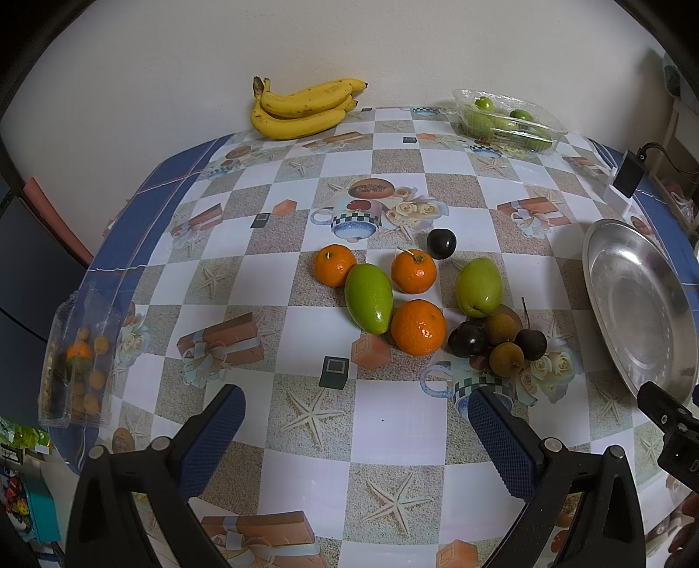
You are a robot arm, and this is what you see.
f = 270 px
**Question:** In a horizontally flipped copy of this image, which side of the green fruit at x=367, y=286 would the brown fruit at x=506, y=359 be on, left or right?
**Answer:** left

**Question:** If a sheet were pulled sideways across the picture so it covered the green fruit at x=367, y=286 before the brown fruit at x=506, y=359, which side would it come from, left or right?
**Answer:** left

